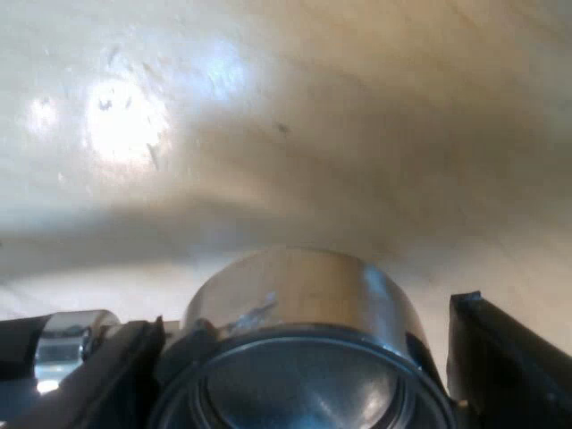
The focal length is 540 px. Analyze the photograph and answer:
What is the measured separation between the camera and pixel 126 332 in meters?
0.097

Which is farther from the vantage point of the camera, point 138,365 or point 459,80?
point 459,80

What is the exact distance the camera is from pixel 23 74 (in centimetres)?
16.4

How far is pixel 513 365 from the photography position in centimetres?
8.6

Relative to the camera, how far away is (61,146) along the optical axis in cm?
17.2

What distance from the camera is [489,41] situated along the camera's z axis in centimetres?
15.7

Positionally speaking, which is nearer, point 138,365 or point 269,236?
point 138,365

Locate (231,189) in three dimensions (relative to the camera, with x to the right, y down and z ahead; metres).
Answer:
(-0.021, -0.011, 0.177)

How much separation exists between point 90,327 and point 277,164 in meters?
0.073

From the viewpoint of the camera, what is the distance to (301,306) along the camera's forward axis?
0.317 ft

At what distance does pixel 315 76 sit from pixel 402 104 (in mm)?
28

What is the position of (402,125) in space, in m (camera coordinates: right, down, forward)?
(0.033, -0.030, 0.168)

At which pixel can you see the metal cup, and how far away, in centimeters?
(304,295), 10.1 centimeters

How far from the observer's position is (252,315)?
0.096 meters

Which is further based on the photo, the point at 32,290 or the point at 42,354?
the point at 32,290

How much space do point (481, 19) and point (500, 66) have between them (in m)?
0.015

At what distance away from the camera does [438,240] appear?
0.183 m

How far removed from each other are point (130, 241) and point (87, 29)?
0.068 m
